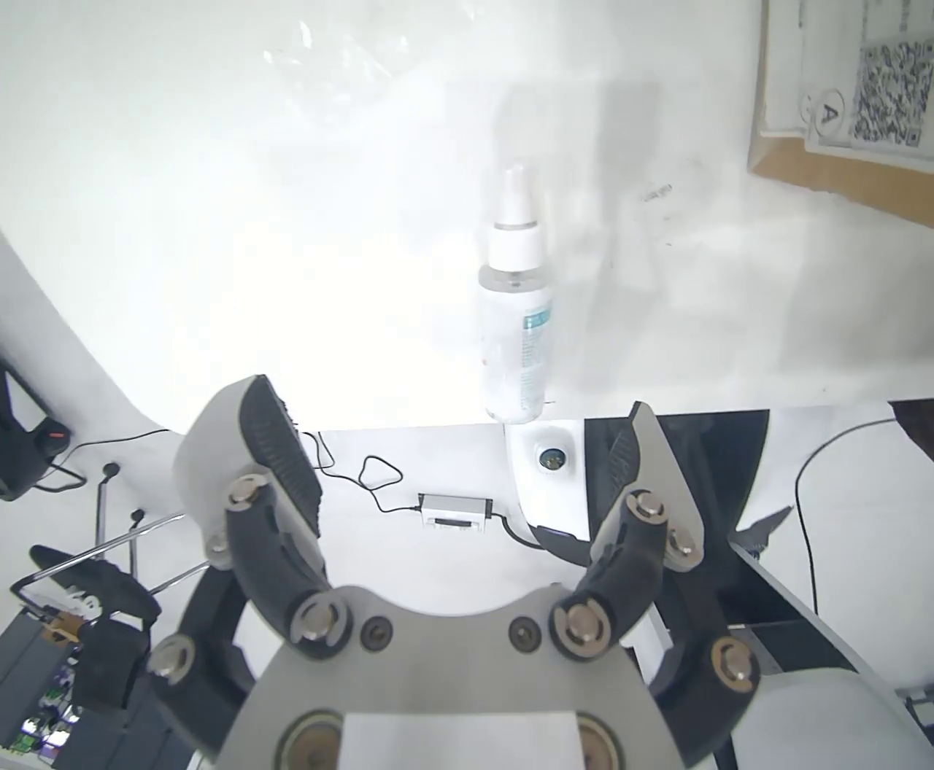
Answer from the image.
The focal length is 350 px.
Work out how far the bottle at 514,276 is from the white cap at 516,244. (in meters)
Somewhere around 0.015 meters.
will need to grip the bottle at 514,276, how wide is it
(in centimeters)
The bottle at 514,276: about 3.5 centimeters.
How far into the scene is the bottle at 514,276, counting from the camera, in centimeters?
The camera is 17.1 centimeters from the bottle at 514,276.
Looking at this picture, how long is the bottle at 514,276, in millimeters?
Looks like 136 millimeters.
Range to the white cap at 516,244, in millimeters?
Depth: 163 millimeters.
